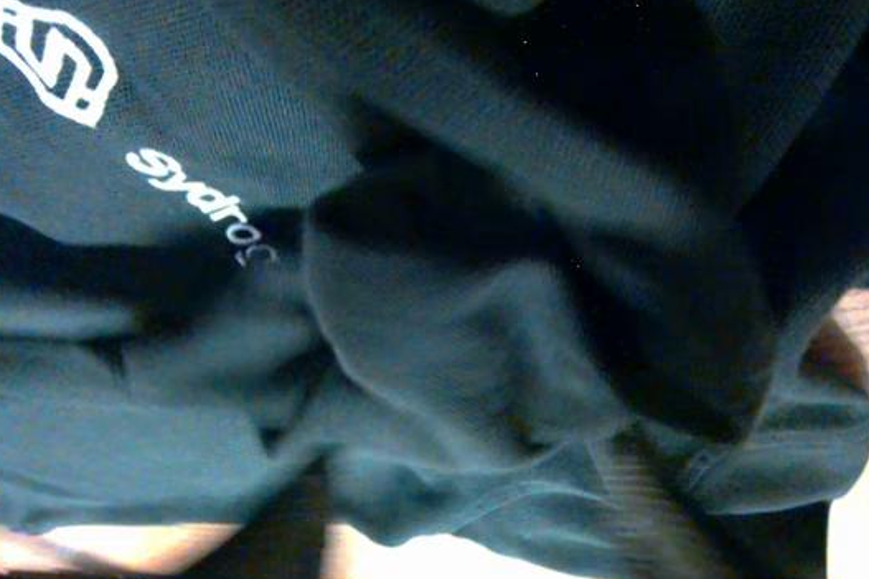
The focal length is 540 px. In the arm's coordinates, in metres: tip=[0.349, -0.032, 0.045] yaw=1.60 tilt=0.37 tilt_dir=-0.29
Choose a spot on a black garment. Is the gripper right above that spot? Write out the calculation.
Black garment: at (432, 233)
Where the gripper would land: (500, 277)
Gap right in the picture ≈ -0.012 m
Gap up in the picture ≈ 0.025 m
Picture right, in the arm's axes = (cos(yaw), sin(yaw)) = (cos(1.60), sin(1.60)) = (-0.029, 1.000)
Picture up, in the arm's axes = (-sin(yaw), cos(yaw)) = (-1.000, -0.029)
Move = gap right * picture right + gap up * picture up = -0.012 * (-0.029, 1.000) + 0.025 * (-1.000, -0.029) = (-0.025, -0.013) m
Target = tip + move = (0.349, -0.032) + (-0.025, -0.013) = (0.324, -0.045) m
Distance to move = sqrt((-0.025)^2 + (-0.013)^2) = 0.028 m
Lined up (within 0.02 m)? 0.028 >= 0.02, so no
